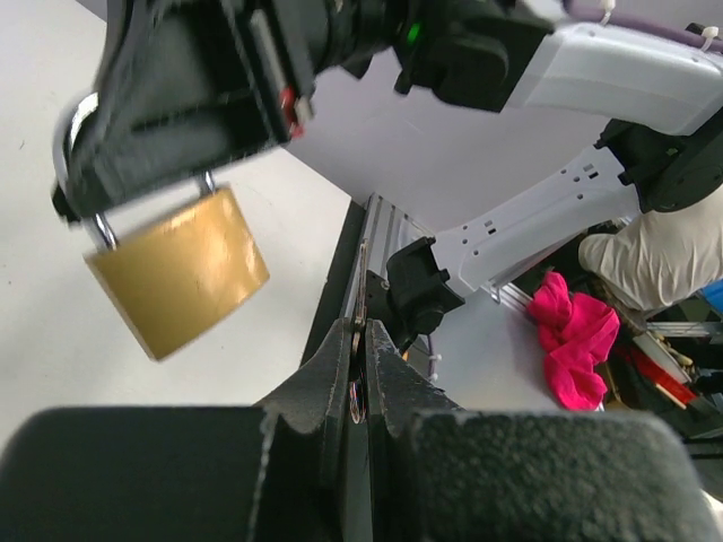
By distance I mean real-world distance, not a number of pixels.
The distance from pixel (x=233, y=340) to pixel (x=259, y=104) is 0.311 m.
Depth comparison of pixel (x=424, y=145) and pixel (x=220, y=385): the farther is pixel (x=424, y=145).
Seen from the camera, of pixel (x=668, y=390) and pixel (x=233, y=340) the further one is pixel (x=668, y=390).
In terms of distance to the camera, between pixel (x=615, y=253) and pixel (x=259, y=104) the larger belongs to pixel (x=615, y=253).
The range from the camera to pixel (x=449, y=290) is 0.468 m.
